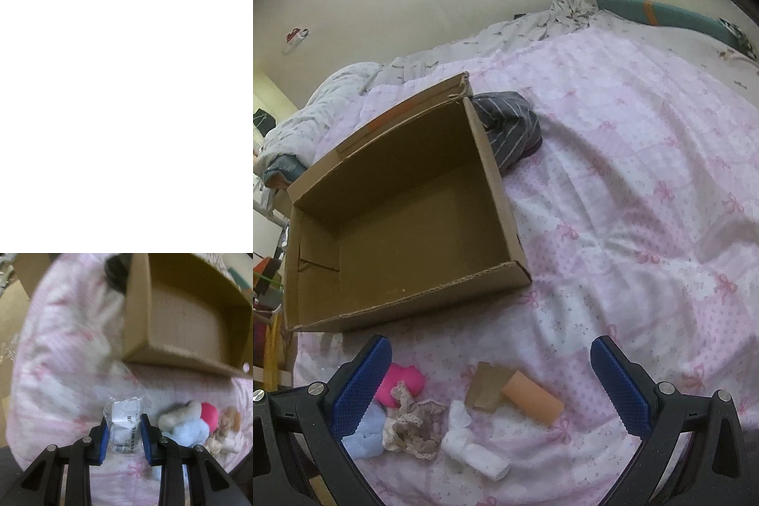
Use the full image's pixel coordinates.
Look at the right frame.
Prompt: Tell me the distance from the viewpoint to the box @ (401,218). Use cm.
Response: 30.3

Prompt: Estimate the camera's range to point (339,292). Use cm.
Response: 29.5

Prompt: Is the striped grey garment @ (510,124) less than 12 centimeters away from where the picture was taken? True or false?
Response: False

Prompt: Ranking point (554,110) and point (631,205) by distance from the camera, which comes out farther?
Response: point (554,110)

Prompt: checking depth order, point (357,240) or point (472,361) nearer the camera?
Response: point (472,361)

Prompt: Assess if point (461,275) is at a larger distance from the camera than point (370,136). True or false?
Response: False

